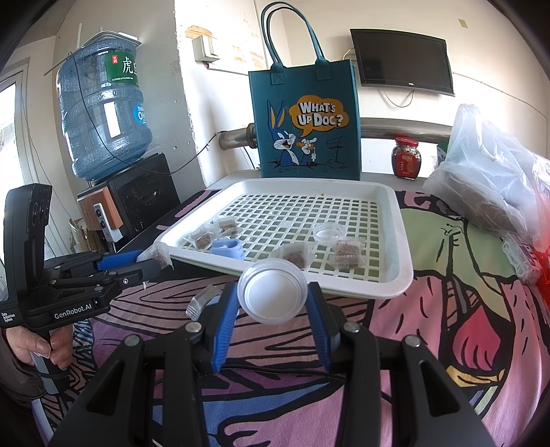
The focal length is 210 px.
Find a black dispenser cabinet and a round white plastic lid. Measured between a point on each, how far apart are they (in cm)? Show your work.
Black dispenser cabinet: at (138, 199), depth ≈ 45.2 cm
Round white plastic lid: at (272, 292), depth ≈ 11.8 cm
Offset across the image ≈ 35.9 cm
Depth offset = 45.2 − 11.8 = 33.4 cm
Distance = √(offset across the image² + depth offset²) = √(35.9² + 33.4²) = 49.0 cm
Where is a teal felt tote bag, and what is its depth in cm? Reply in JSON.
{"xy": [306, 120], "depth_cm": 44.9}
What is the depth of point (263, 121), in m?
0.474
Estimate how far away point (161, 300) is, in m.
0.218
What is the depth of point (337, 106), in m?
0.397
